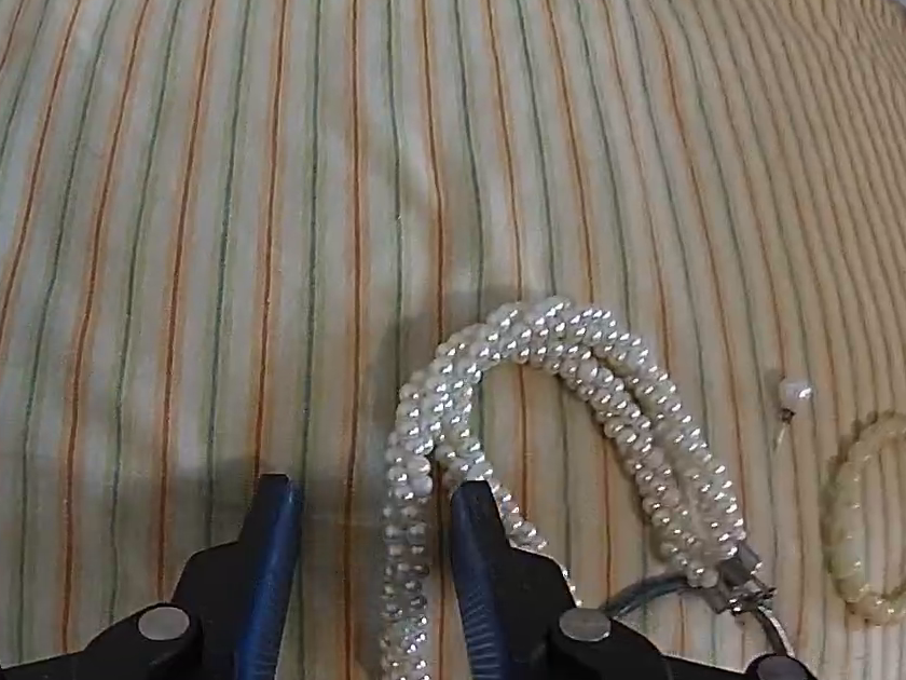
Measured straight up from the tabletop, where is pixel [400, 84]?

0.0 centimeters

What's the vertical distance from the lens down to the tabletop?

12.3 centimeters

